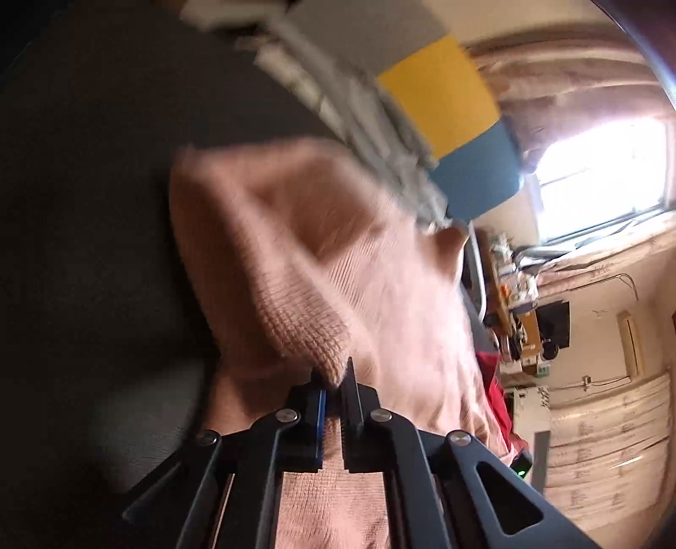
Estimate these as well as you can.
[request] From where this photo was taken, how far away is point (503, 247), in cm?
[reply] 131.1
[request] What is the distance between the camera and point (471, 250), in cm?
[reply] 100.3
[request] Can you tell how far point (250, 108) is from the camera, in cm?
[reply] 21.2
